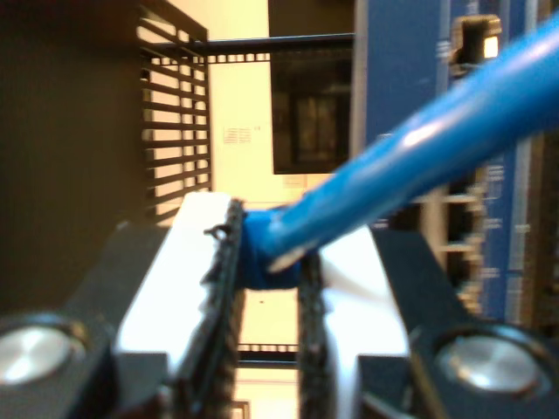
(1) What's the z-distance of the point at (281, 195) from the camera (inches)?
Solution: 93.6in or so.
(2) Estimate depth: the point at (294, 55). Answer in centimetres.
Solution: Roughly 80.1cm from the viewpoint.
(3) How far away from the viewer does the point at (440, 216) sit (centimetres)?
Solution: Somewhere near 15.3cm.
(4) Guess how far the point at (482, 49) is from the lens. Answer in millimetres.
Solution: I'd estimate 144mm.
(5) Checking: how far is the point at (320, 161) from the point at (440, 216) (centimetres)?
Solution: roughly 219.9cm
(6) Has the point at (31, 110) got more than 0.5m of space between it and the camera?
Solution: No
